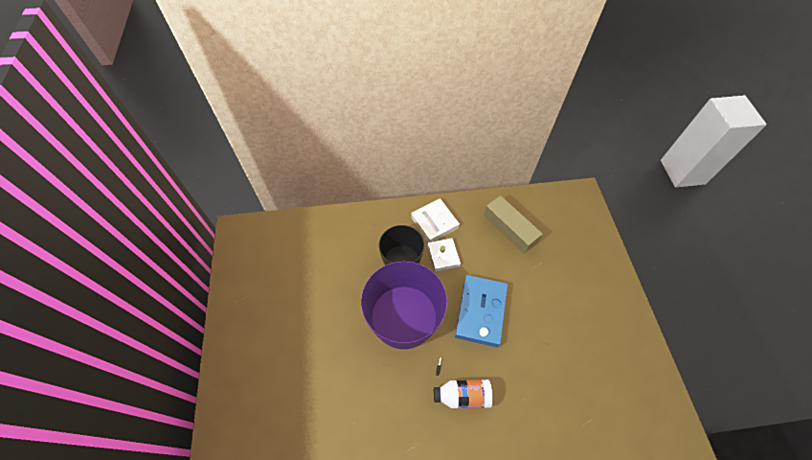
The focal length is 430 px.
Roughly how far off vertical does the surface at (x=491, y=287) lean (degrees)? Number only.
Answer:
90
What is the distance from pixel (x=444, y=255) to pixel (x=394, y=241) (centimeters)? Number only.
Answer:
13.3
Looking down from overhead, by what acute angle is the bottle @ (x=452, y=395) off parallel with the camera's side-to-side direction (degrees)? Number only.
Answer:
1
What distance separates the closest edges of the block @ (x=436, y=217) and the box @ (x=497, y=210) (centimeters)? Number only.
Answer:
8.1
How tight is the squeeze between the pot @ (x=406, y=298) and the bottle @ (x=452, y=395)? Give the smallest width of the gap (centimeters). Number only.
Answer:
9.3
